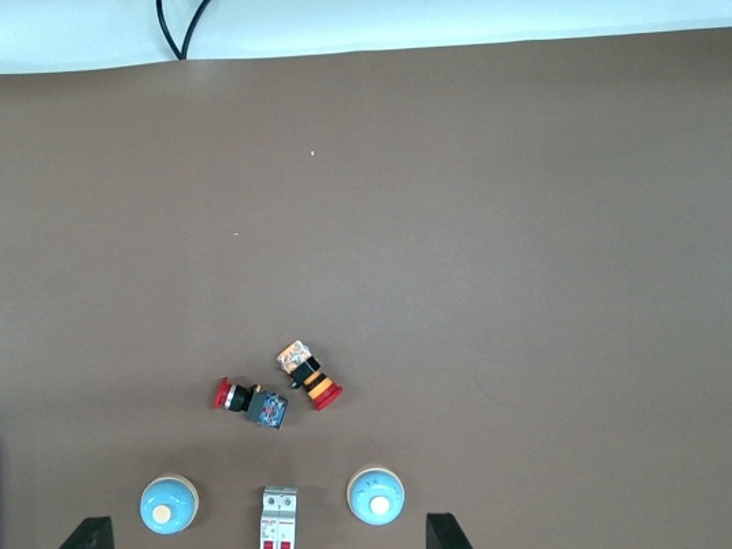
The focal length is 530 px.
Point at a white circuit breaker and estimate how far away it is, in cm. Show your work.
Position in the image: (278, 501)
Opposite edges: (261, 525), (295, 526)
Size in the image = √((295 − 261)² + (526 − 525)²) = 34 px
Actual size ≈ 3.5 cm
Depth = focal length × actual size ÷ size in the image = 530 × 3.5 ÷ 34 = 54.6 cm
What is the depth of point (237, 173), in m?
0.611
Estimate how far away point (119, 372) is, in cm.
61.1
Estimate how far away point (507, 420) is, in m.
0.606
